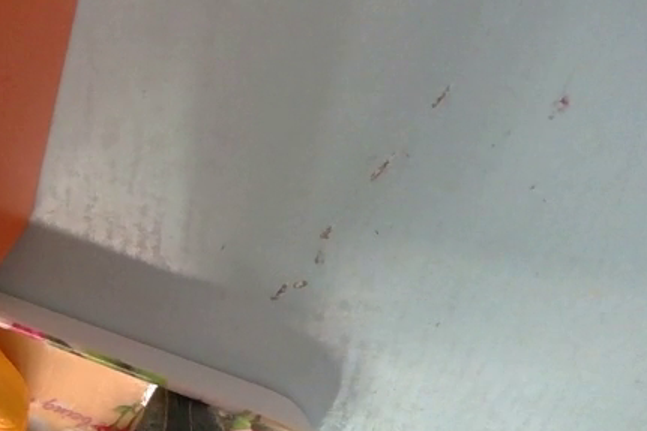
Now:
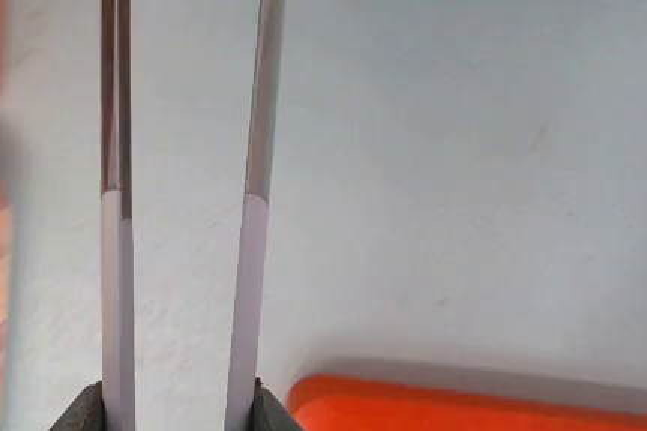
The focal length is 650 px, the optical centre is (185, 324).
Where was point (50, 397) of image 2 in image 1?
out of view
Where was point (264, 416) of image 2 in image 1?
on the gripper
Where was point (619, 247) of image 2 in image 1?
out of view
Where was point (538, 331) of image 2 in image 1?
out of view
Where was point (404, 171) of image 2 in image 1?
out of view
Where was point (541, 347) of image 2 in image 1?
out of view
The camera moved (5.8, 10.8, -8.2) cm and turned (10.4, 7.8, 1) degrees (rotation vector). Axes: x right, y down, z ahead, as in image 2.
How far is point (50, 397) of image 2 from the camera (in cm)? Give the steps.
In image 1: out of view, so can't triangulate
Depth by eye: about 28.0 cm
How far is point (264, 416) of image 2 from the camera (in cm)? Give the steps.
In image 1: it moves with the camera, so can't triangulate
Depth by eye: about 12.2 cm
